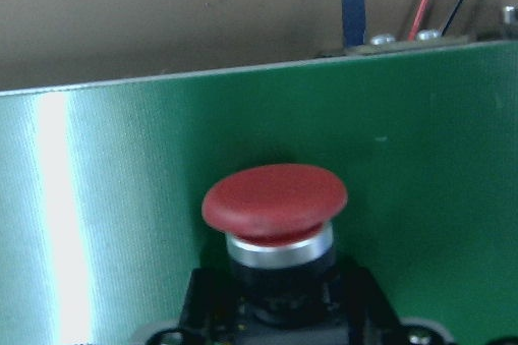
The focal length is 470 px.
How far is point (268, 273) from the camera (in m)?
0.13
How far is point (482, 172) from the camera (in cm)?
14.8
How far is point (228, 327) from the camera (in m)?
0.13
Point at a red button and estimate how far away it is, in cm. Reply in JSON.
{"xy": [275, 204], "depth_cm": 12.8}
